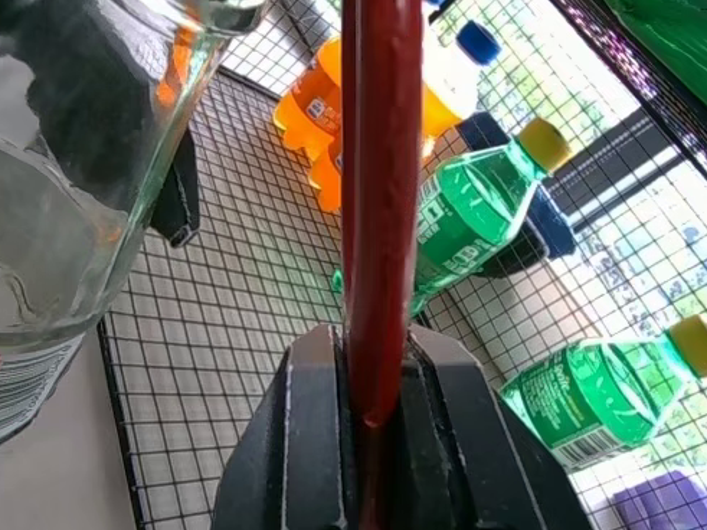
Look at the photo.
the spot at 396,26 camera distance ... 0.055 metres
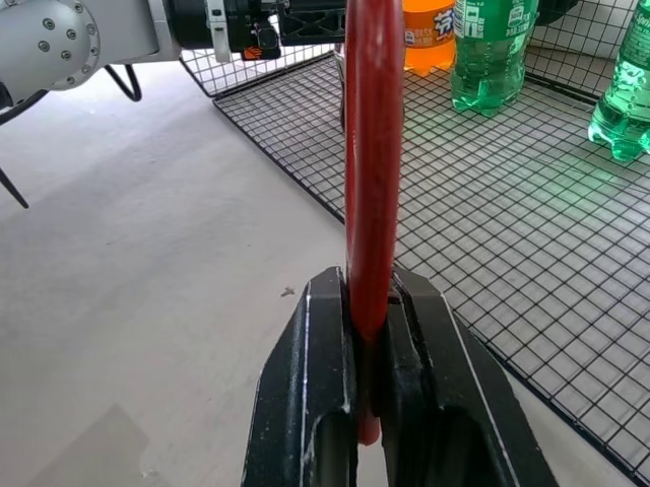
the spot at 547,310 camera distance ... 0.213 metres
